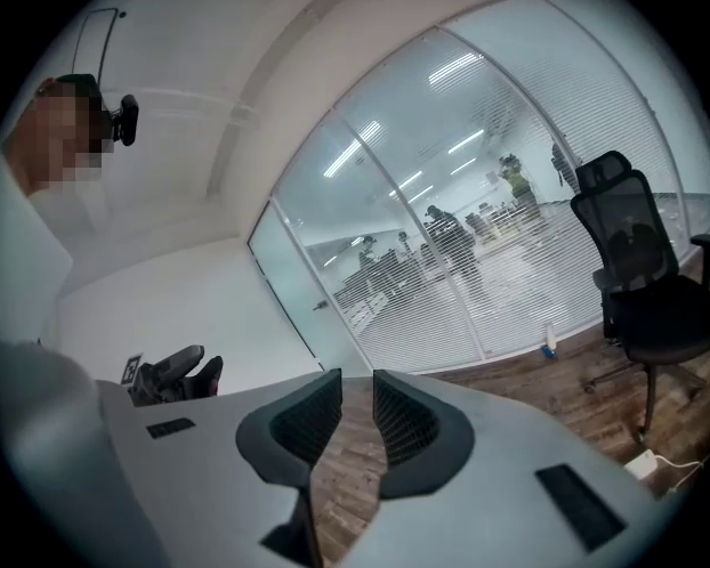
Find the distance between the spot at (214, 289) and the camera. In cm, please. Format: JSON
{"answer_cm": 165}

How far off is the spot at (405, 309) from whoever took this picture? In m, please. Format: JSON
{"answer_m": 1.20}

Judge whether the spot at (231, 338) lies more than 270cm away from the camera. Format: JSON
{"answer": false}

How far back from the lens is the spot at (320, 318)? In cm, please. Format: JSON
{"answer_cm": 173}

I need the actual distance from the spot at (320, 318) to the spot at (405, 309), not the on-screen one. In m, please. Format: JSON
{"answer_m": 0.91}

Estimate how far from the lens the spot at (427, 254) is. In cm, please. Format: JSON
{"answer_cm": 99}

